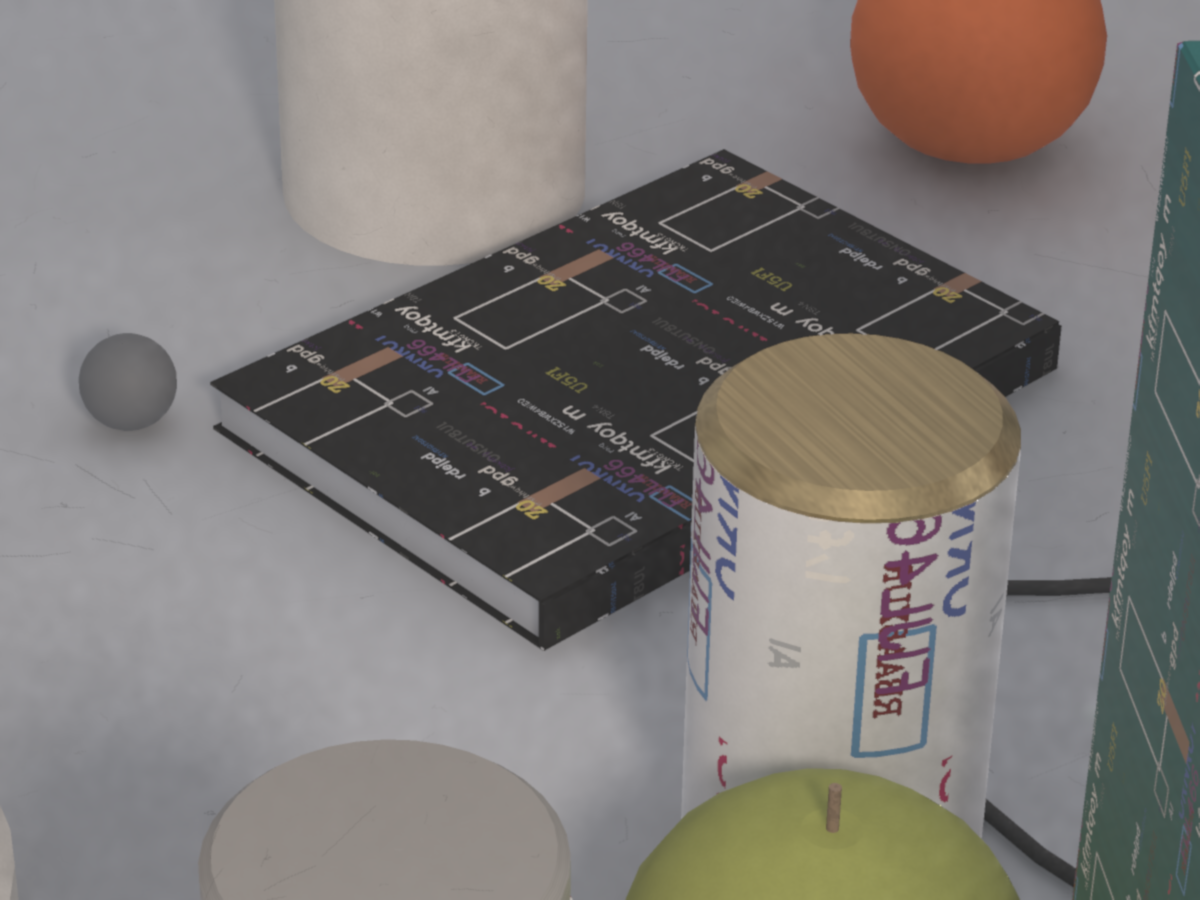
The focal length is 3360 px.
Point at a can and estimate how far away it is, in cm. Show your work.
Position in the image: (849, 569)
Edges: (836, 768), (864, 334)
Size in pixels = sqrt((864 - 836)**2 + (768 - 334)**2) = 435 px
Actual size ~ 9.1 cm
Distance = focal length * actual size / size in pixels = 3360 * 9.1 / 435 = 70.3 cm
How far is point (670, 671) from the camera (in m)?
0.806
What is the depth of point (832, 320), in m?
0.912
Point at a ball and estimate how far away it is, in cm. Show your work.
Position in the image: (127, 382)
Edges: (79, 382), (176, 382)
Size in pixels = 176 - 79 = 97 px
Actual size ~ 2.5 cm
Distance = focal length * actual size / size in pixels = 3360 * 2.5 / 97 = 86.6 cm
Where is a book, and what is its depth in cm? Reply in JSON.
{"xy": [593, 383], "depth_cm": 88.4}
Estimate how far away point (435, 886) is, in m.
0.510
